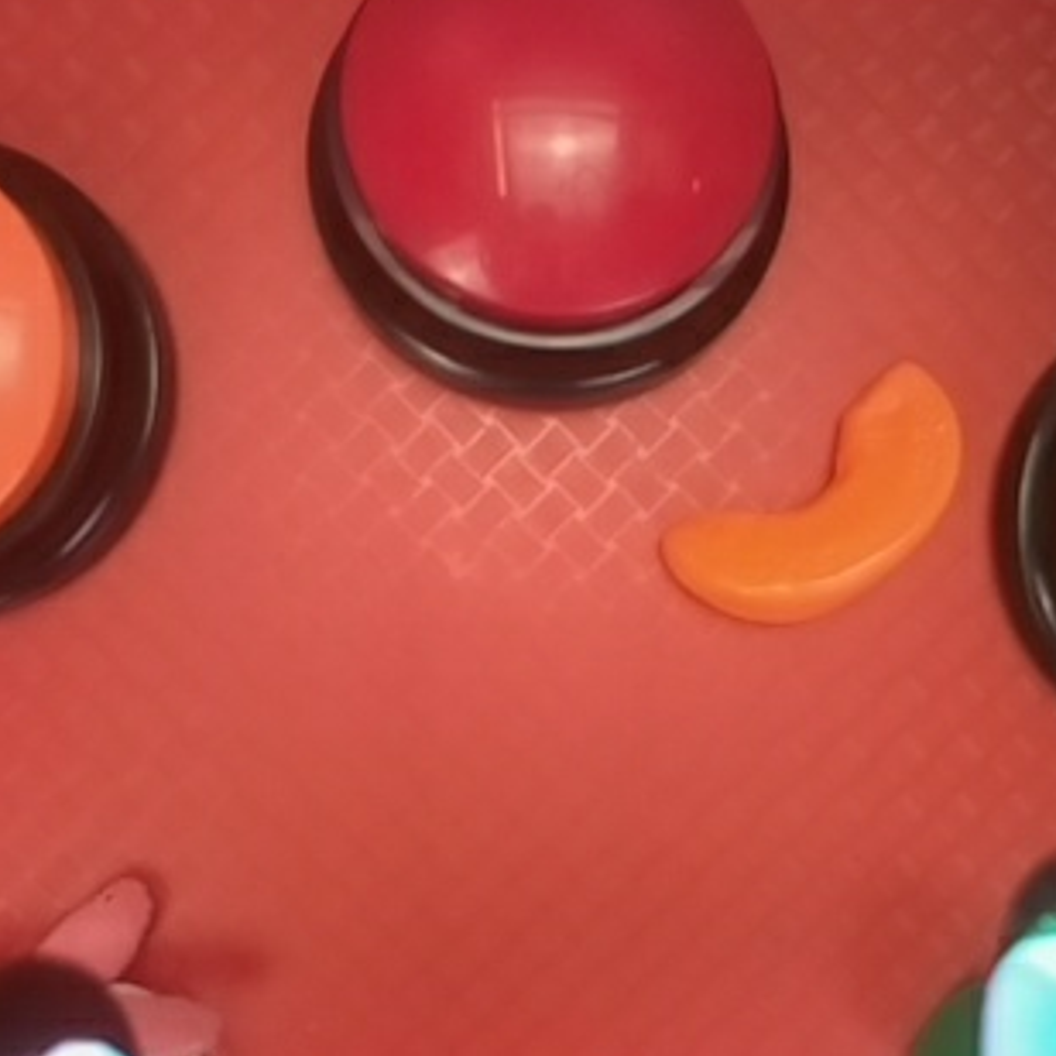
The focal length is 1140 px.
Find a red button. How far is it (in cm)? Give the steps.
Pixel: (553, 84)
Edges: (369, 208), (749, 18)
Span in the image = √((749 − 369)² + (208 − 18)²) = 425 px
Physical span ≈ 7.0 cm
Depth = focal length × physical span ÷ span in the image = 1140 × 7.0 ÷ 425 = 18.8 cm
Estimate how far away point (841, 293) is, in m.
0.218
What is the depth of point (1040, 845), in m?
0.225
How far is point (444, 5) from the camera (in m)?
0.175
